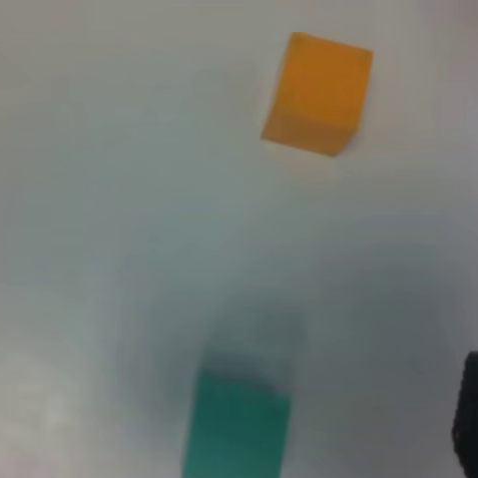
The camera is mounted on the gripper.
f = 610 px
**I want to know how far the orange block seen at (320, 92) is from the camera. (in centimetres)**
around 28.4 centimetres

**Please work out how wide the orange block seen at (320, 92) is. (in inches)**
around 1.6 inches

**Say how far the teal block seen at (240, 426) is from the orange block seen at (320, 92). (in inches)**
around 6.1 inches

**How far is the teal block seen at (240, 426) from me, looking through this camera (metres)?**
around 0.260 metres

